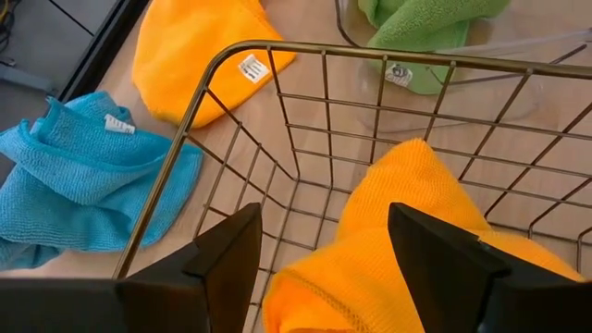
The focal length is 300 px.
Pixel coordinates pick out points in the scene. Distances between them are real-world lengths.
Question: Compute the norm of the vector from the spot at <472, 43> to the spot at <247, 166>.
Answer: Around 23.5 centimetres.

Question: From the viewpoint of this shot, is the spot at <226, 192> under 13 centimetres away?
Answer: No.

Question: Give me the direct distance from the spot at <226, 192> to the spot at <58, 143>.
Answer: Roughly 12.9 centimetres.

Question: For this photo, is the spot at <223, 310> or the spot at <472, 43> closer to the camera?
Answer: The spot at <223, 310> is closer.

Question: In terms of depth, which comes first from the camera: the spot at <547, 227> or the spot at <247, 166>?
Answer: Should be the spot at <547, 227>.

